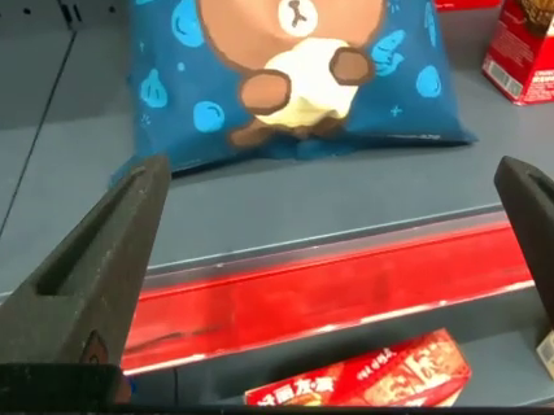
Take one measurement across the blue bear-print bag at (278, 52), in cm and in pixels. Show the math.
Physical size ≈ 16.7 cm
Endpoints: (133, 60), (443, 45)
Apparent size = √((443 - 133)² + (60 - 45)²) = 310 px
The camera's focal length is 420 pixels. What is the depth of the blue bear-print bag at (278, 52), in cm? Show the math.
Distance = focal length · physical size / apparent size = 420 · 16.7 / 310 = 22.6 cm
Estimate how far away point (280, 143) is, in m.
0.240
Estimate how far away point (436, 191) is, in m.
0.232
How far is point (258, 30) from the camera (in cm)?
20.1
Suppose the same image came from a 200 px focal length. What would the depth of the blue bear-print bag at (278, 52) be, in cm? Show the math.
Distance = focal length · physical size / apparent size = 200 · 16.7 / 310 = 10.8 cm
